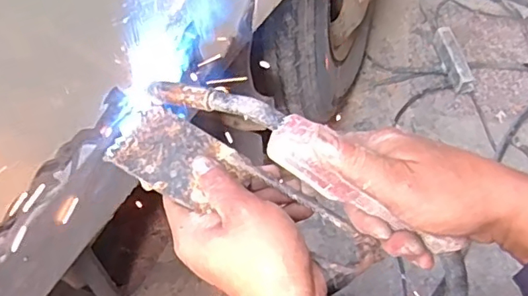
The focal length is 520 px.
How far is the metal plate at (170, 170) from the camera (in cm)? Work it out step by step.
Edge pixels: (130, 114), (241, 180)
Actual size ≈ 10.2 cm
Size in the image = √((241 − 130)² + (180 − 114)²) = 129 px
Depth = focal length × actual size / size in the image = 520 × 10.2 / 129 = 41.1 cm
